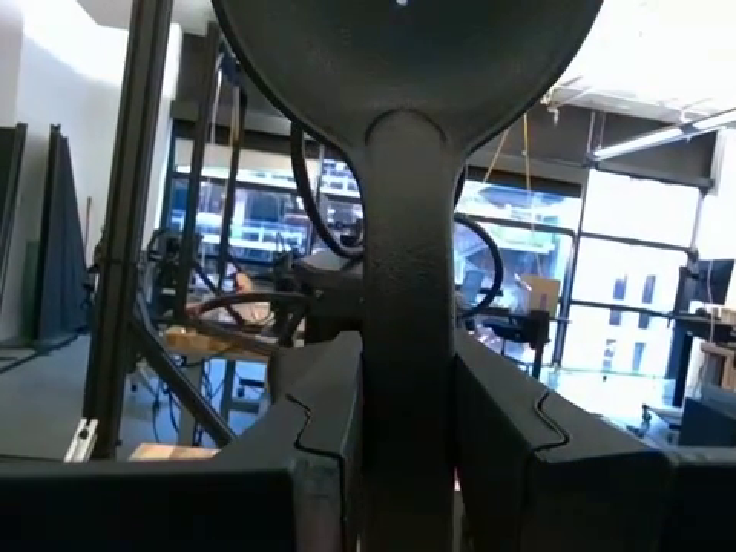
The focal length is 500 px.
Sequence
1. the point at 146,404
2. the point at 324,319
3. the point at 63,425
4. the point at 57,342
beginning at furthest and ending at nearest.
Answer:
the point at 57,342, the point at 146,404, the point at 63,425, the point at 324,319

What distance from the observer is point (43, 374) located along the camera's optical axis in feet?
11.115

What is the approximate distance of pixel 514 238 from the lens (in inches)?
204.57

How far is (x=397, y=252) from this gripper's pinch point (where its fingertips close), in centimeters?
3.5

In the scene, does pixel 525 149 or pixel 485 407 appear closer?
pixel 485 407

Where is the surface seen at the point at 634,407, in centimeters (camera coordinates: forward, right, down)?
(421.9, 224.2, 110.5)

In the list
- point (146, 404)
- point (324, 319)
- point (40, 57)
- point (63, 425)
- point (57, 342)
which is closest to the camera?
point (324, 319)

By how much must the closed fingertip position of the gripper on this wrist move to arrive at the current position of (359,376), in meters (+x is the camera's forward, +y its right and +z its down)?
(-0.025, -0.010, -0.001)

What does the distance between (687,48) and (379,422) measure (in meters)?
5.151

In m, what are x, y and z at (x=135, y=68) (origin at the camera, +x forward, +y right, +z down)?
(0.581, -0.275, -0.246)

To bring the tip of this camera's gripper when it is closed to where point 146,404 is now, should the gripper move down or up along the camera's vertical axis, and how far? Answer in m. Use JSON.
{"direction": "down", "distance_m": 0.775}

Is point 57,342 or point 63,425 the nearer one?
point 63,425

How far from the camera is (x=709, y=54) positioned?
13.484 ft

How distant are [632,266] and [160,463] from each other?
18.808ft

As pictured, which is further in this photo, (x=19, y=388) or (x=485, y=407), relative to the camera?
(x=19, y=388)

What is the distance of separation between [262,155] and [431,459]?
184.91 inches

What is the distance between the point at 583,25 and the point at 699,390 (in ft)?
13.113

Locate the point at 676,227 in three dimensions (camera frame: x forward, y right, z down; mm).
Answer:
(5102, 3157, -494)

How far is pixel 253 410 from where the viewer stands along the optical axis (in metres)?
2.861

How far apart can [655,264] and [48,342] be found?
220.14 inches

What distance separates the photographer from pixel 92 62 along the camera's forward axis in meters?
4.167

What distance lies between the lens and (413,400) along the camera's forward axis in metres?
0.082

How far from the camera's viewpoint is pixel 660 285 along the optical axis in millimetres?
5054

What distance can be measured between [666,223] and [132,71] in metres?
5.635

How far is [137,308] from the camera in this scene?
0.592 m

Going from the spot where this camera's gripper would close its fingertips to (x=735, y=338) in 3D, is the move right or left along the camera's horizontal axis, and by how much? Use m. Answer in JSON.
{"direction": "right", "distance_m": 2.560}

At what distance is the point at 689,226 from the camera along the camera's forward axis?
509.6 centimetres
